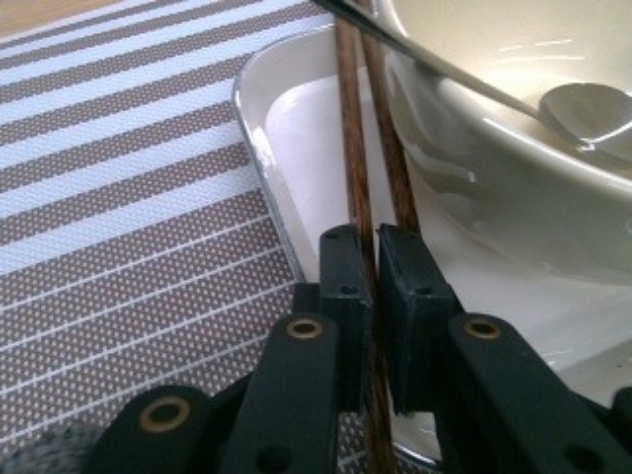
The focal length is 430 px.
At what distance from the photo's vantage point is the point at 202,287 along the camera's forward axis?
12.9cm

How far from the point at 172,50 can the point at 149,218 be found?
85 mm

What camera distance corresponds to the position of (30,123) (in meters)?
0.165

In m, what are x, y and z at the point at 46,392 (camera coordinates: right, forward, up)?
(-0.073, 0.116, -0.042)

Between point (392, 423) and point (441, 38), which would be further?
point (441, 38)

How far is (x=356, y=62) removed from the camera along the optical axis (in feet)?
0.530

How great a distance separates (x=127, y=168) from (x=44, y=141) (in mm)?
38

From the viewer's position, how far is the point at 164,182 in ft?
0.489

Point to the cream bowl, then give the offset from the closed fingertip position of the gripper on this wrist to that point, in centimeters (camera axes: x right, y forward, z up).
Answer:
[536,208], offset (2.9, -3.4, 1.2)

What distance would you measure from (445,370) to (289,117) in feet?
0.379

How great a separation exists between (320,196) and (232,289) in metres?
0.042

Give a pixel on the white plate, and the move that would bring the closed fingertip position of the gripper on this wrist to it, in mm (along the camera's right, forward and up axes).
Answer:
(299, 127), offset (-18, 45, 47)

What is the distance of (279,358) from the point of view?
62mm

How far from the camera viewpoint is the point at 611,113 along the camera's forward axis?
0.440 ft

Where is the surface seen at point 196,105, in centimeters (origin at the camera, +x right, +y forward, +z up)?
(-4.7, 16.7, 5.1)

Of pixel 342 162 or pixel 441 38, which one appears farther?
pixel 342 162

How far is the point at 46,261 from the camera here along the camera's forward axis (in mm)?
135

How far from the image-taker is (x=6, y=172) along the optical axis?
15.4cm

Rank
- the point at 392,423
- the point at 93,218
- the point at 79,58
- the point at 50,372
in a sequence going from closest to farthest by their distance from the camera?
the point at 392,423 < the point at 50,372 < the point at 93,218 < the point at 79,58
